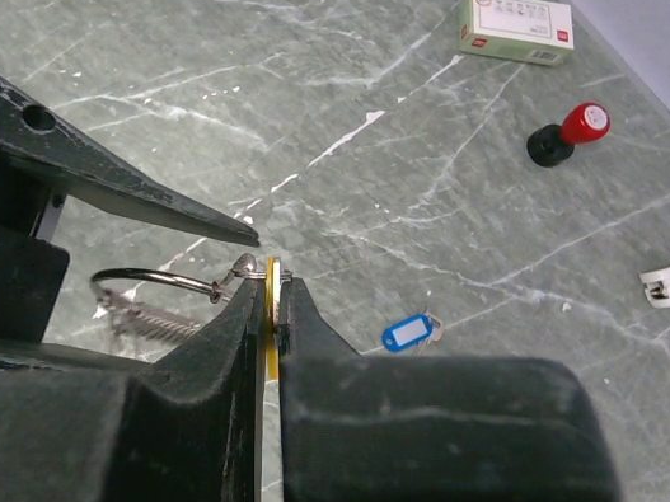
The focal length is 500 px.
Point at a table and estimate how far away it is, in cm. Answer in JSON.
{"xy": [263, 37], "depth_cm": 49.5}
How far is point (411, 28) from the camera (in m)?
0.527
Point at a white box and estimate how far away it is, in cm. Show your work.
Pixel: (515, 24)
Opposite edges: (459, 18), (572, 37)
Span in the image = sqrt((572 - 459)**2 + (37 - 18)**2) = 115 px
True span ~ 11.7 cm
Distance from the camera = focal length * true span / span in the image = 500 * 11.7 / 115 = 50.9 cm
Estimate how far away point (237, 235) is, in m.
0.190
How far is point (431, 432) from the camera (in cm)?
3.7
